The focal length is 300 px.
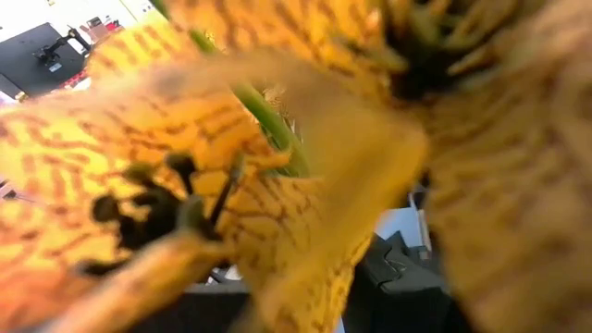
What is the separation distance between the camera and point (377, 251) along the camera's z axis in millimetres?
72

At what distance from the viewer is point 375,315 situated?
0.191 feet

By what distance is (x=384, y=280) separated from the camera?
2.31 inches

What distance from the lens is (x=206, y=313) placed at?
35 mm

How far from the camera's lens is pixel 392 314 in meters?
0.050

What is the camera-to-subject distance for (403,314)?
46 mm

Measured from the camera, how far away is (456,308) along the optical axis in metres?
0.036

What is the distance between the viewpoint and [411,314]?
1.72 inches

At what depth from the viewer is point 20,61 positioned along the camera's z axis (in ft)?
7.348
